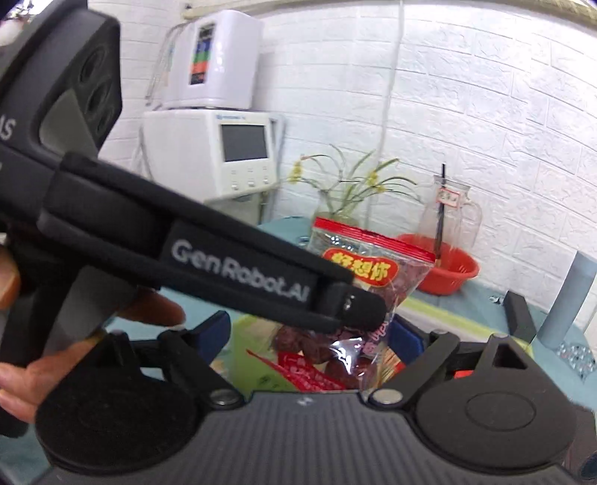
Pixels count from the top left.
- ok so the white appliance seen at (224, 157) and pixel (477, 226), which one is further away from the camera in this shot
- The white appliance seen at (224, 157) is the more distant one.
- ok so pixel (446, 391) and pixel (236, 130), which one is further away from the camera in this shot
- Pixel (236, 130) is the more distant one.
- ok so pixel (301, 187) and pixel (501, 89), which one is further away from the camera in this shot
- Pixel (301, 187) is the more distant one.
